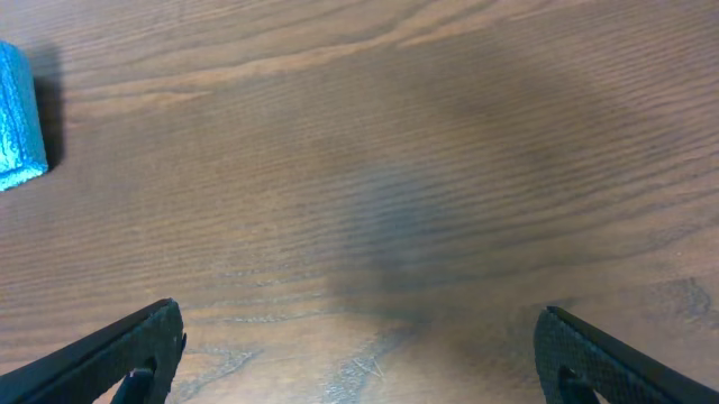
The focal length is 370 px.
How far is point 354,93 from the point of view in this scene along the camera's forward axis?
24.2 cm

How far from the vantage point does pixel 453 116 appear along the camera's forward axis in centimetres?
22.4

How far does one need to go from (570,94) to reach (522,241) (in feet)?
0.322

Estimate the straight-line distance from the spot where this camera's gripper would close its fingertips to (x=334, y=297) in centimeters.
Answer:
10.3

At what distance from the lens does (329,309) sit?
193 millimetres

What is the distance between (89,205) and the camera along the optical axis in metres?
0.244

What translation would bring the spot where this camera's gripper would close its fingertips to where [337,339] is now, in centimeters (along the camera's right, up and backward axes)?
(-0.9, -3.7, -9.2)

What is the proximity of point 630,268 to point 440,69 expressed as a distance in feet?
0.513

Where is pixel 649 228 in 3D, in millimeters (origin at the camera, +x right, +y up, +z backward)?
(148, -14, -182)

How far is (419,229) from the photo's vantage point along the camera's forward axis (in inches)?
7.92

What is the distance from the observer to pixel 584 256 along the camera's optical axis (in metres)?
0.182

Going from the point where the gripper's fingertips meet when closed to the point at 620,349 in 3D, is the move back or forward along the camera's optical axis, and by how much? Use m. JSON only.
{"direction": "back", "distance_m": 0.024}

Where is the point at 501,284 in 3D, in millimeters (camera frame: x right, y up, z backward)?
(74, -43, -184)

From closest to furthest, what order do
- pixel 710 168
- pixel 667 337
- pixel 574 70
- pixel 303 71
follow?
pixel 667 337
pixel 710 168
pixel 574 70
pixel 303 71

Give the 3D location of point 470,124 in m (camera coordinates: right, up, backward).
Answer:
(0.069, 0.046, -0.220)

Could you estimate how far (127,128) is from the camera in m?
0.264

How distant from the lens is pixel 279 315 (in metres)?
0.197

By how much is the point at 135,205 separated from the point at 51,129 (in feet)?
0.372

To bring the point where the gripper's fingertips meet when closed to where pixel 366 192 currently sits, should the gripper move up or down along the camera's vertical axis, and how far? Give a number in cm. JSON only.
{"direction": "up", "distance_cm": 3.9}

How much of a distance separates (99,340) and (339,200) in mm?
153

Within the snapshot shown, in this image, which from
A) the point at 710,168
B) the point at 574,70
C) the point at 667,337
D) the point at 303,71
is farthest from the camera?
the point at 303,71

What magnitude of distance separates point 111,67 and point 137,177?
0.373 feet

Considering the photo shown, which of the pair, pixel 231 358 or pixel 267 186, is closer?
pixel 231 358

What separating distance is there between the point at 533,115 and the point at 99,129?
30.1cm

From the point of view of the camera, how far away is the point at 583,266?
0.592 ft

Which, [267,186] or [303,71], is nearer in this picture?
[267,186]

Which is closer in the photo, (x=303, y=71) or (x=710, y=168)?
(x=710, y=168)
